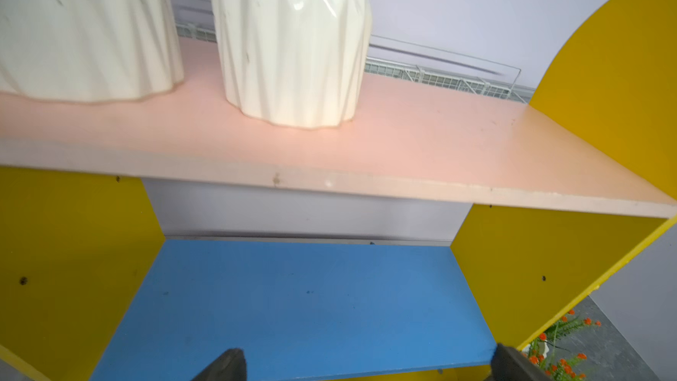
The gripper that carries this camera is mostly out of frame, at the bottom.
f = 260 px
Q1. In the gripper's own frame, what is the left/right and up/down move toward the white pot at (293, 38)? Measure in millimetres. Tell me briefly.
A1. It's 36 mm left and 106 mm up.

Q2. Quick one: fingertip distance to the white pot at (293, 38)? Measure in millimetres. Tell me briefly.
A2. About 146 mm from the white pot at (293, 38).

